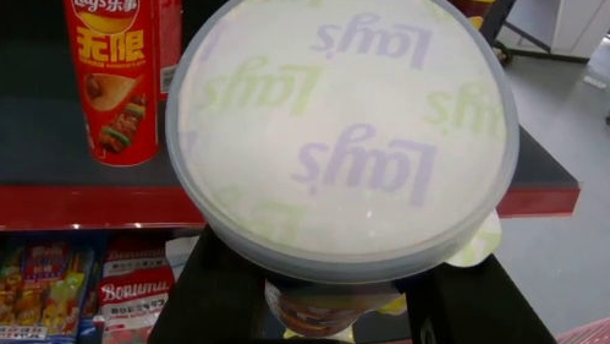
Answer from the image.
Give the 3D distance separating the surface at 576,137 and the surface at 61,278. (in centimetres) Around 307 cm.
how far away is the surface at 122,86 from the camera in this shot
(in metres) The camera is 0.34 m from the surface at 122,86.
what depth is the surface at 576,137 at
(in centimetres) It's about 273 cm away.
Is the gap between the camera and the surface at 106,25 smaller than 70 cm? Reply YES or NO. YES
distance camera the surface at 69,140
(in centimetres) About 41 cm from the camera.
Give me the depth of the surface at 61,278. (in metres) 0.69 m, roughly.
